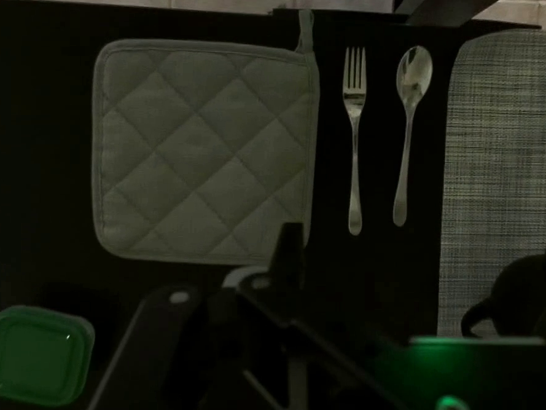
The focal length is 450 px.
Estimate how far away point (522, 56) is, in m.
0.43
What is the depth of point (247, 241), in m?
0.45
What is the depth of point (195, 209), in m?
0.44
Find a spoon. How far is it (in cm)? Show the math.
Pixel: (416, 66)
Endpoints: (393, 220), (418, 46)
Size in pixels = sqrt((418 - 393)**2 + (220 - 46)**2) = 176 px
Physical size ~ 16.9 cm
Depth = focal length * physical size / size in pixels = 450 * 16.9 / 176 = 43.2 cm
